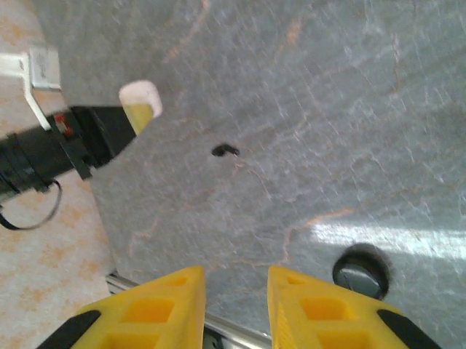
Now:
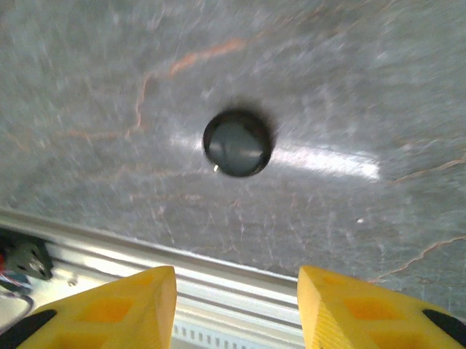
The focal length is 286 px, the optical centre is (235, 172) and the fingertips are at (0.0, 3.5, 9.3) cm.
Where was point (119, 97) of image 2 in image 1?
[272, 241]
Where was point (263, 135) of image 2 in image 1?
[379, 273]
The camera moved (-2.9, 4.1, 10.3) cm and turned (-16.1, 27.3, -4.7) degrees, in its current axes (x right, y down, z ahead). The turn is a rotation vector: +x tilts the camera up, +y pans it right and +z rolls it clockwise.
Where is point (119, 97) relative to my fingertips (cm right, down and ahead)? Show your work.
Match in image 1: (272, 241)
Lens distortion: small
With the camera's turn undone = (272, 241) rotated by (16.1, -27.3, 4.7) degrees = (129, 156)
Shift in y = 156 - 97 = 59 px
Pixels from centre = 156 - 172 = -16 px
Depth = (focal length * move down - pixels from centre * move ahead) / shift = (286 * 4.1 - (-16) * 10.3) / 59 = (1172.6 - (-164.8)) / 59 = 1337.4 / 59 = 22.7 cm
Right of the camera ≈ -9.4 cm
Down from the camera ≈ -6.0 cm
From the fingertips = (right, down, depth) - fingertips = (-9.4, -6.0, 22.7) - (0.0, 3.5, 9.3) = (-9.4, -9.5, 13.4) cm
Is that point where the fingertips would close? no
